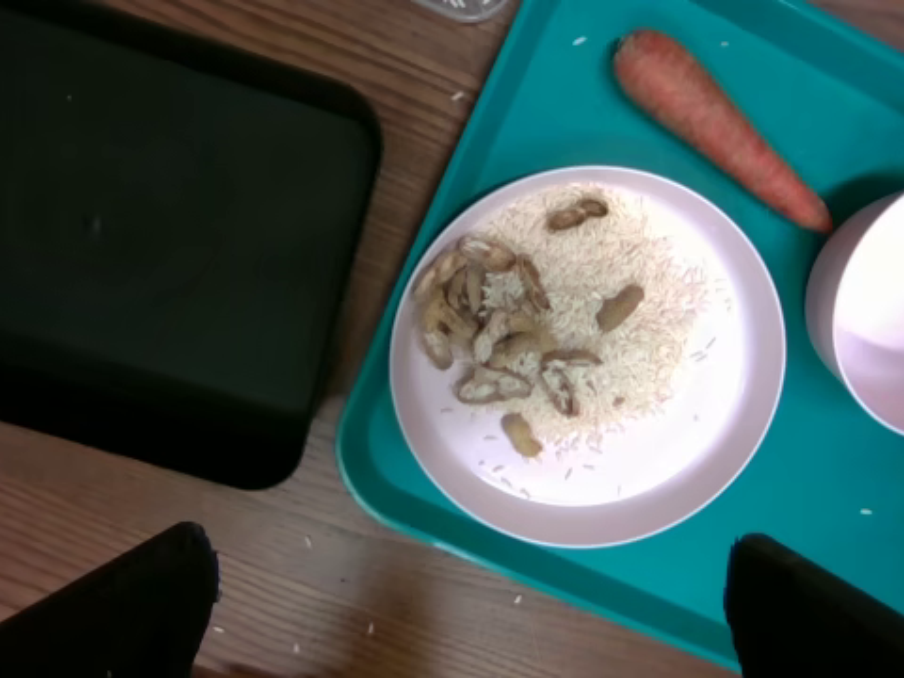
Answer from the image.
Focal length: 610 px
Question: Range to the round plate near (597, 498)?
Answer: 320 millimetres

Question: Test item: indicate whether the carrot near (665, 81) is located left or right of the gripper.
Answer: right

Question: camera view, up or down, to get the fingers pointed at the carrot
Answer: up

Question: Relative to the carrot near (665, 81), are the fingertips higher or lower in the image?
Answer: lower

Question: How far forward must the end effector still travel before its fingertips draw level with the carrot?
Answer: 206 millimetres

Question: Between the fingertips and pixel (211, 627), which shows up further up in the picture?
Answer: the fingertips

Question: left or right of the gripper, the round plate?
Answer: right

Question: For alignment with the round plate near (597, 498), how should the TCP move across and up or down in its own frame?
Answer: right: 66 millimetres, then down: 143 millimetres

